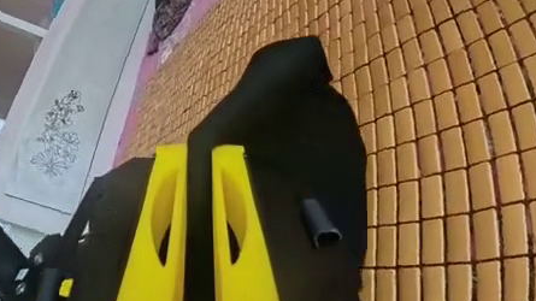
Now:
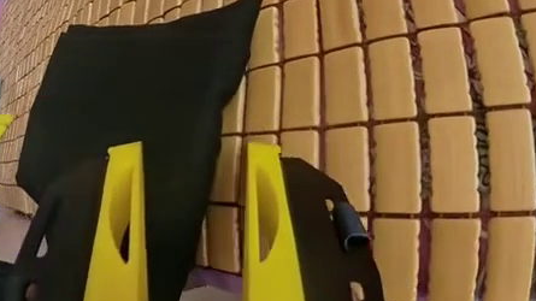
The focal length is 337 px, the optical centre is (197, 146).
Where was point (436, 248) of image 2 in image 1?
[401, 279]
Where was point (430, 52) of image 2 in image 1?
[402, 191]
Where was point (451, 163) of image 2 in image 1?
[407, 241]
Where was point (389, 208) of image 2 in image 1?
[382, 263]
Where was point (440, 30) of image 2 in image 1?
[407, 180]
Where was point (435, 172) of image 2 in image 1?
[400, 246]
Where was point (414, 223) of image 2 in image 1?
[392, 268]
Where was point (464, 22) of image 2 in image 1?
[418, 176]
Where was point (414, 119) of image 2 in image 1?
[394, 223]
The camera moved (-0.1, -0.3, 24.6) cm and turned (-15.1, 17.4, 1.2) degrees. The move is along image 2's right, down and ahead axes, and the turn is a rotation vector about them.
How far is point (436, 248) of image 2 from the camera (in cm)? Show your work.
Same point in image 1: (401, 279)
Lens distortion: too large to triangulate
Depth by eye ≈ 13.3 cm
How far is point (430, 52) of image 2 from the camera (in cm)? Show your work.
Same point in image 1: (402, 191)
Lens distortion: too large to triangulate
Depth by eye ≈ 14.6 cm
